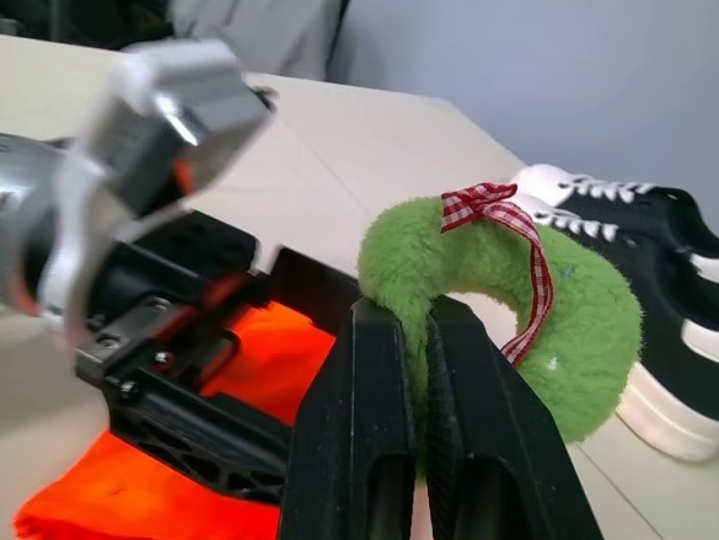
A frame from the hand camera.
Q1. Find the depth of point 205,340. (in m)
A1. 0.159 meters

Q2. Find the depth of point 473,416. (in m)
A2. 0.063 meters

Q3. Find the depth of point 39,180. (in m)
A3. 0.153 meters

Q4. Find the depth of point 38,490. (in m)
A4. 0.189 meters

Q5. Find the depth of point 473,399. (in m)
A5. 0.066 meters

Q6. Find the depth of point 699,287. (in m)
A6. 0.347 meters

